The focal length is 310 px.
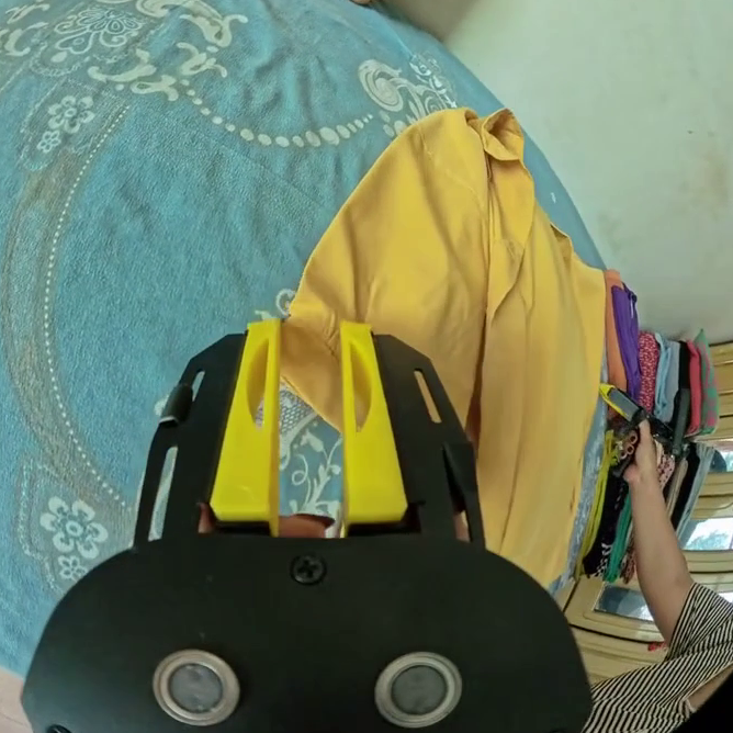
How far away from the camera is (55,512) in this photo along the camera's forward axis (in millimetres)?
106

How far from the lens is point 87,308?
0.12 metres

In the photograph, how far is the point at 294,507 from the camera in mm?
193

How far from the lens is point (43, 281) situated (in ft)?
0.34

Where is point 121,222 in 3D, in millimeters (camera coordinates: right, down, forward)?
(-144, -85, 132)

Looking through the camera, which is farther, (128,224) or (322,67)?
(322,67)

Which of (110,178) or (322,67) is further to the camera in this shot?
(322,67)

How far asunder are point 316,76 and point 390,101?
0.323ft

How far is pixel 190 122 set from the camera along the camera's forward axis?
0.15 meters

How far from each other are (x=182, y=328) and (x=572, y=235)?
80.1cm

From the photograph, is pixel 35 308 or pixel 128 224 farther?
pixel 128 224

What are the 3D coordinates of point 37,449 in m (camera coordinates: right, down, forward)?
(-0.177, 0.053, 0.103)

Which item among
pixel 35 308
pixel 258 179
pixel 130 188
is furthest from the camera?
pixel 258 179

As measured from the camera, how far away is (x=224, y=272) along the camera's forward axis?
17.3 cm

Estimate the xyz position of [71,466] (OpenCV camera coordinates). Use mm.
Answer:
(-160, 63, 116)

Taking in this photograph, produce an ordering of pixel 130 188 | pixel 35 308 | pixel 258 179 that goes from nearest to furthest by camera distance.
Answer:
1. pixel 35 308
2. pixel 130 188
3. pixel 258 179

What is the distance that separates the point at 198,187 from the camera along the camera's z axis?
0.524 feet

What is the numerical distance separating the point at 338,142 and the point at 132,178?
0.18 metres

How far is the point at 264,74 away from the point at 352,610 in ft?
1.12

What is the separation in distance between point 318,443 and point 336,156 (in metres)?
0.23

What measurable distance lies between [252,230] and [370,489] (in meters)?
0.18

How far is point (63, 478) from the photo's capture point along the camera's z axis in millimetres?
112

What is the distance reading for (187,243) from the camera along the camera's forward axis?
0.518 ft
